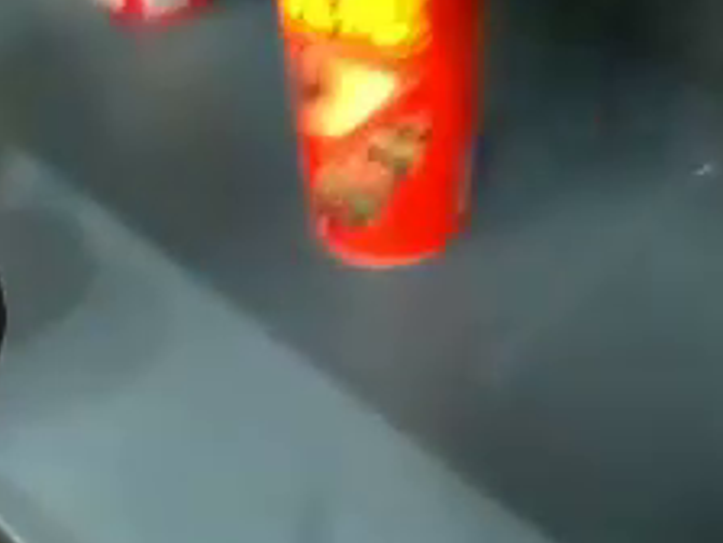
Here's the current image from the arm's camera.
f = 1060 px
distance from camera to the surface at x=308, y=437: 38.0 centimeters.
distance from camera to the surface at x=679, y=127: 45.6 centimeters.
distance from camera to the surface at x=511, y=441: 37.3 centimeters.
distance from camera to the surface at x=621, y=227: 43.1 centimeters.
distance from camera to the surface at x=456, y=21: 34.6 centimeters.
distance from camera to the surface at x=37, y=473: 38.0 centimeters.
